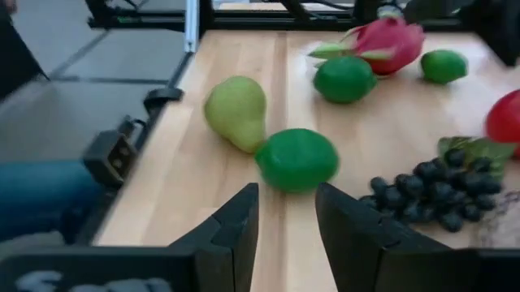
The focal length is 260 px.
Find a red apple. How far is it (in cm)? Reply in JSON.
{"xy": [502, 120], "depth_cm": 29.6}
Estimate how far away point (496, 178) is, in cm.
25.0
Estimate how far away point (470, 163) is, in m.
0.27
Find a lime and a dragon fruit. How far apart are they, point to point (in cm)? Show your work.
Lime: pixel (296, 159), depth ≈ 25.0 cm
Dragon fruit: pixel (385, 41), depth ≈ 39.5 cm
Gap in the image plane ≈ 23.1 cm
Depth gap = 39.5 − 25.0 = 14.5 cm
Total distance = √(gap in the image plane² + depth gap²) = √(23.1² + 14.5²) = 27.3 cm
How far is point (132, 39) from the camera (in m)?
2.46
